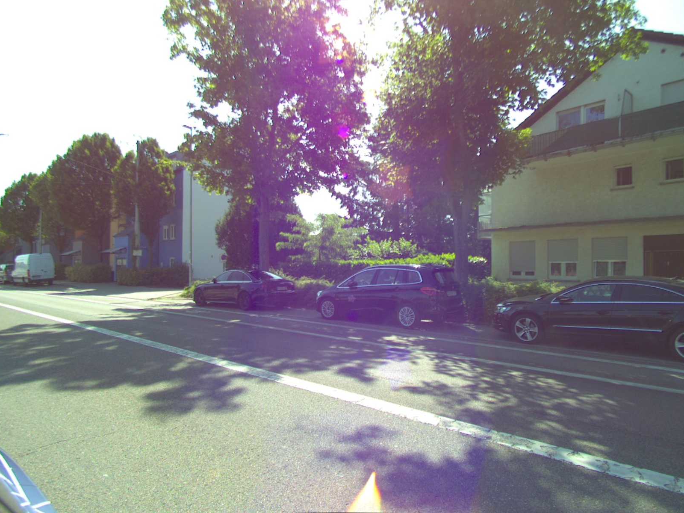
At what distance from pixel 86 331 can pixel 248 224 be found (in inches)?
636

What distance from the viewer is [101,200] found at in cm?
3751

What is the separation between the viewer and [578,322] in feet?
26.8

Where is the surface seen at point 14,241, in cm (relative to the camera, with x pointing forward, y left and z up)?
(5916, 4510, 204)

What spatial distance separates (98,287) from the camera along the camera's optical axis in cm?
3281

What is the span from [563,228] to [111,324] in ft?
55.3

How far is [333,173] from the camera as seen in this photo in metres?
19.8

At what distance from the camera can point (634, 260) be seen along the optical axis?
52.9ft

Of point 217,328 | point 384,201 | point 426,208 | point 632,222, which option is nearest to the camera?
point 217,328

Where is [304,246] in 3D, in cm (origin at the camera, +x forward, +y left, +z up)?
(2336, 203, 52)

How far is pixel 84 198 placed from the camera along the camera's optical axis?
36897 mm

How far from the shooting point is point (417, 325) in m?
10.6

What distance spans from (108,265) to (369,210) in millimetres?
28091

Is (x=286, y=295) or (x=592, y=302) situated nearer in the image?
(x=592, y=302)

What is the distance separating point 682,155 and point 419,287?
11.9m

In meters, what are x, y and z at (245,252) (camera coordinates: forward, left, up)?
(25.43, 5.76, 0.23)

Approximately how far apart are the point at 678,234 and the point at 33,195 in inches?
2204

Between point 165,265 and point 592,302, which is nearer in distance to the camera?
point 592,302

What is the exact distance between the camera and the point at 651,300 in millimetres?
7502

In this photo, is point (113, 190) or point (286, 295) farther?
point (113, 190)

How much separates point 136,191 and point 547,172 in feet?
89.4

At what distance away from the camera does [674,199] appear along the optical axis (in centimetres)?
1519

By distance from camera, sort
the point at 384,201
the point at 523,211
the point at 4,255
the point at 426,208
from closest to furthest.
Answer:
1. the point at 523,211
2. the point at 426,208
3. the point at 384,201
4. the point at 4,255
